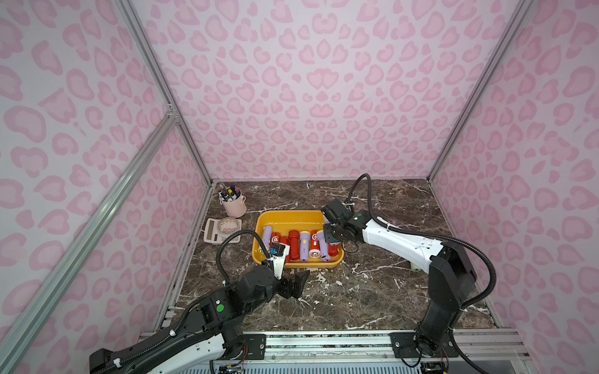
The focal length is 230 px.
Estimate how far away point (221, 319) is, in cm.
49.7
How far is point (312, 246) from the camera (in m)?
0.947
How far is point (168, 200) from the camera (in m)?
0.946
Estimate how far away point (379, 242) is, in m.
0.577
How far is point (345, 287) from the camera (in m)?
0.874
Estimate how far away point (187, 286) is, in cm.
88.4
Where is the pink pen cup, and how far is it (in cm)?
(235, 208), 105.5 cm
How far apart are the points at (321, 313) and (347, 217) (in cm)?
38.4
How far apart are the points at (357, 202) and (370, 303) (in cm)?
46.6
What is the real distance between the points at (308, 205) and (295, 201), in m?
0.070
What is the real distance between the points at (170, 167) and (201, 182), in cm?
26.0
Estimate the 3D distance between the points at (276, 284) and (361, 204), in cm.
64.6
